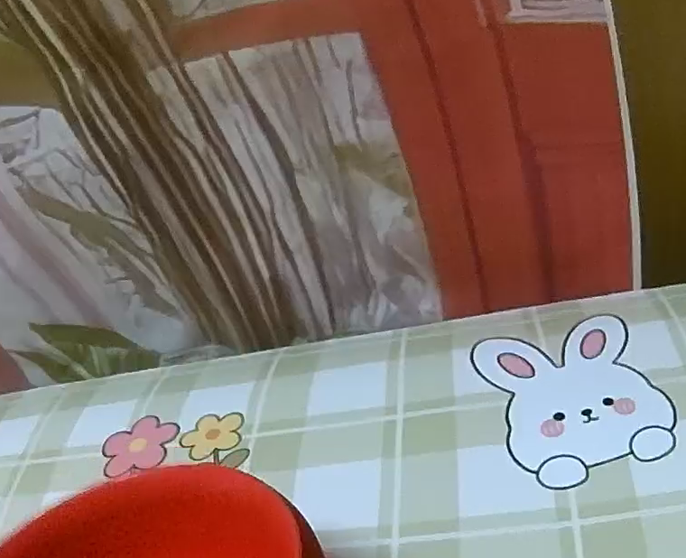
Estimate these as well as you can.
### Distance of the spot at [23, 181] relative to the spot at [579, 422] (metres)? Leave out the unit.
0.297

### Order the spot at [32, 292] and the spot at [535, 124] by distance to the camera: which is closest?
spot at [535, 124]

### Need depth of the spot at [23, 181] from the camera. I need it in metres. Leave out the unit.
0.334

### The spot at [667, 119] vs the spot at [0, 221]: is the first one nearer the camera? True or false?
True

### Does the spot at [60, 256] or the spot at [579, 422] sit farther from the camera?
spot at [60, 256]

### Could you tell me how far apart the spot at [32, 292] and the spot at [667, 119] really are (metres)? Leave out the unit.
0.370

